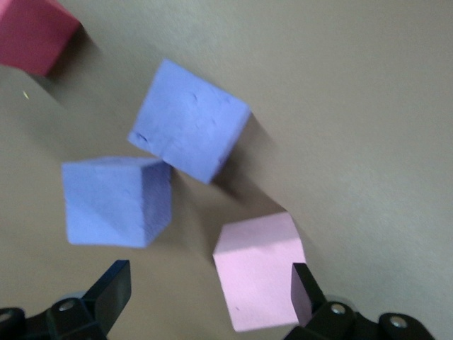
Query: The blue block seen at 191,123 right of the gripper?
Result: Nope.
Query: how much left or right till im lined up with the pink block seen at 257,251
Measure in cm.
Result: Right 2.9 cm.
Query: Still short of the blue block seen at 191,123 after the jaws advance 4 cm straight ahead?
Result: Nope.
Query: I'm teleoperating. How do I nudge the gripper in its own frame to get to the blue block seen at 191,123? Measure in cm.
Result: Left 1.4 cm; up 9.3 cm; forward 2.1 cm.
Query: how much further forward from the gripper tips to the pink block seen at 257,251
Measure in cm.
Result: 1.9 cm.
